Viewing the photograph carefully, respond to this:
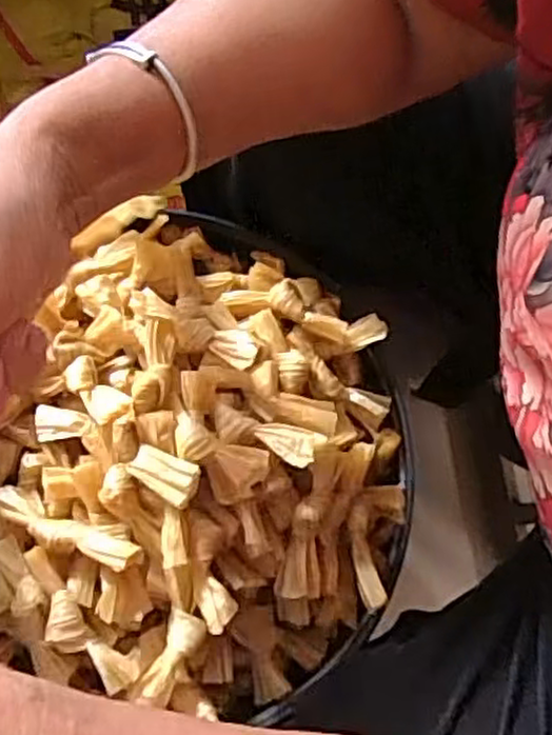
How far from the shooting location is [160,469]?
38.1 cm

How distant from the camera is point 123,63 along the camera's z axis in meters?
0.264

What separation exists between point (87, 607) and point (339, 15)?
319 millimetres

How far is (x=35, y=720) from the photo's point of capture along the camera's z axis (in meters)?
0.197

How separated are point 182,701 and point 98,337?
193 millimetres

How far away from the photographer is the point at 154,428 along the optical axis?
0.391 m

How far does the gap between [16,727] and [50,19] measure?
85.8 cm

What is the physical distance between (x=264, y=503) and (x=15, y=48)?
70.3cm

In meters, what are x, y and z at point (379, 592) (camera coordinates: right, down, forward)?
(0.049, 0.111, 0.412)

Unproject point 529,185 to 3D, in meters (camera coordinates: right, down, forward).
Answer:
(0.099, -0.076, 0.301)

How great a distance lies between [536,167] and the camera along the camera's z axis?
11.65 inches

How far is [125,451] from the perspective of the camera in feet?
1.255

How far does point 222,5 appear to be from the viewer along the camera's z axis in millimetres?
278

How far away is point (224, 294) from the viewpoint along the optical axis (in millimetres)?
440

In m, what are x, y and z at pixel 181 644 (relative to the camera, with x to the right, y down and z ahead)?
(-0.052, 0.135, 0.391)

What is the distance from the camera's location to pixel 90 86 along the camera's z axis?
25.2 centimetres
